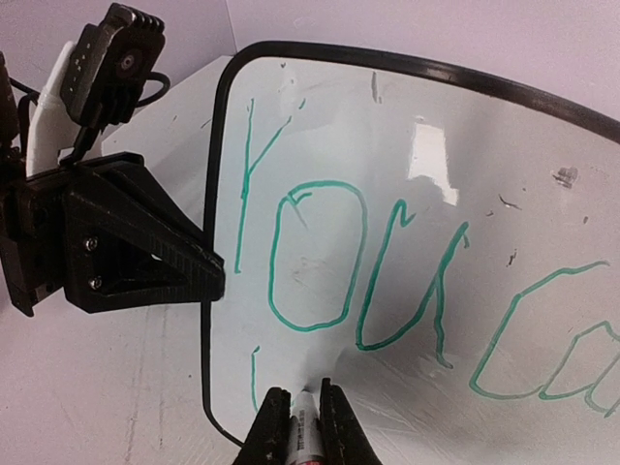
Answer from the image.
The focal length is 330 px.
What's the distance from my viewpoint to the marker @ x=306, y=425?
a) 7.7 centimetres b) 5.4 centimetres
a)
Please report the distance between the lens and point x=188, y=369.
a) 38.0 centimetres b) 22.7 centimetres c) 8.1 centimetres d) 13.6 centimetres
b)
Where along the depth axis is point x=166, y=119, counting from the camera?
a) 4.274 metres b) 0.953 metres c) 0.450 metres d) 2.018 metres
c)
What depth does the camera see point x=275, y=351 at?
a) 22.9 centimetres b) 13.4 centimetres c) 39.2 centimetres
b)
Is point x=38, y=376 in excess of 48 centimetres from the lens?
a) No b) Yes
a)
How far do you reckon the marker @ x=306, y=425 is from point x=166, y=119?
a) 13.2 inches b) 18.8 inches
b)
